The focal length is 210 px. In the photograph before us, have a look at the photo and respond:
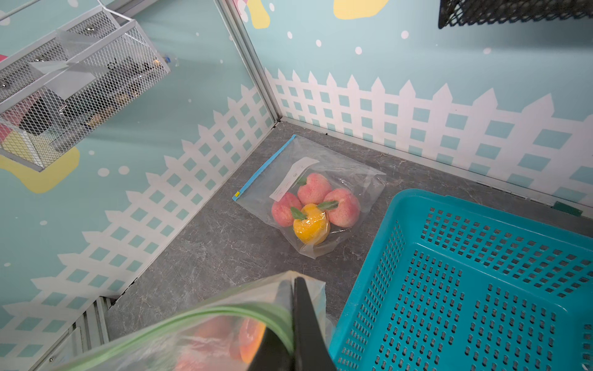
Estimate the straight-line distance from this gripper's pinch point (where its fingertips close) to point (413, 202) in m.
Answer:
0.300

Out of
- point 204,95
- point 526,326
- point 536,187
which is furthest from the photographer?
point 204,95

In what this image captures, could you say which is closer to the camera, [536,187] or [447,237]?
[447,237]

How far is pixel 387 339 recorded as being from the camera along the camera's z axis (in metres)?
0.315

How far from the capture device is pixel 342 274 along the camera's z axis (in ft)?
1.282

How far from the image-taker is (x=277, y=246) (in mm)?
466

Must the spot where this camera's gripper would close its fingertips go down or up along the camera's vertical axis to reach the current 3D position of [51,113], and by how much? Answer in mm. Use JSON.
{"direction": "up", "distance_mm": 138}

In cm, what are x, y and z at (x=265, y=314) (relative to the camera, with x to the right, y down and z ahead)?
(-0.9, 4.4, 7.4)

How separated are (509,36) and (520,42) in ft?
0.050

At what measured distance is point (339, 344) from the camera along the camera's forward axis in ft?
0.815

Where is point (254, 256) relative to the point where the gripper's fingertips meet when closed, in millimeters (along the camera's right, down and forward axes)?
(-86, 112, 376)

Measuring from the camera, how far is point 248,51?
0.608 m

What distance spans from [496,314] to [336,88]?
1.595 ft

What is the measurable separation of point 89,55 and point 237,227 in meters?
0.396

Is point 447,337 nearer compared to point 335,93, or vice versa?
point 447,337

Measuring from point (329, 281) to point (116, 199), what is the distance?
53.9 centimetres

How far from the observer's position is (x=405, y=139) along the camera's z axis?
49.6 cm

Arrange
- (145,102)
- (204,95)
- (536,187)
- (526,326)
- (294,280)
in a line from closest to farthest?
(294,280) → (526,326) → (536,187) → (145,102) → (204,95)

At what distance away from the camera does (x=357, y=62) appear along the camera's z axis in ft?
1.435

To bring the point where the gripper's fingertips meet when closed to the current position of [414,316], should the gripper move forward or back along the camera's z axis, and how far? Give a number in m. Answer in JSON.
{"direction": "forward", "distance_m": 0.224}

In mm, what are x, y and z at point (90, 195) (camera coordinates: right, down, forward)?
(-463, 35, 476)

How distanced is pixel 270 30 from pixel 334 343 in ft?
2.011

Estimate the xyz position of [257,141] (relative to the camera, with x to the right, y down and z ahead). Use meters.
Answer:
(-0.129, -0.135, 0.777)

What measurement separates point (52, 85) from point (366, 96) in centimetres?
54.1

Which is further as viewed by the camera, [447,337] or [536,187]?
[536,187]

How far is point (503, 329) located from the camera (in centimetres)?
28.3

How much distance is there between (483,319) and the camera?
297 mm
